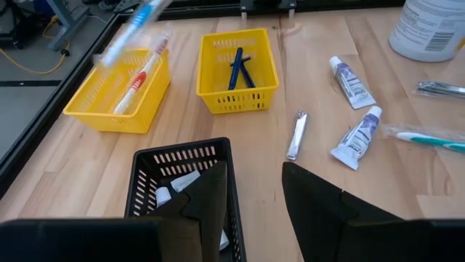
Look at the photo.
Would a gripper starting at the right edge of the image have less or more risk of hitting the black basket at (162, 164) than one at the left edge? less
For someone behind the camera facing the same way, is the white cap at (162, 193) on their right-hand side? no
Would pulling the black basket at (162, 164) to the left bring it closer to the centre of the photo? no
